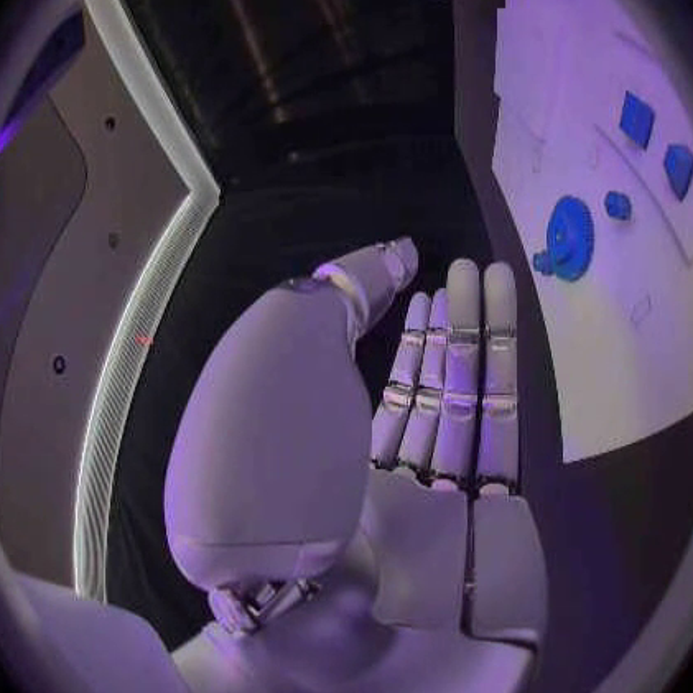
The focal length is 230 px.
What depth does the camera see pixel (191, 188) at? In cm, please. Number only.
123.6
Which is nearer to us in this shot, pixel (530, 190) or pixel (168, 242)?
pixel (530, 190)
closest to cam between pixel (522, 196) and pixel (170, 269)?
pixel (522, 196)
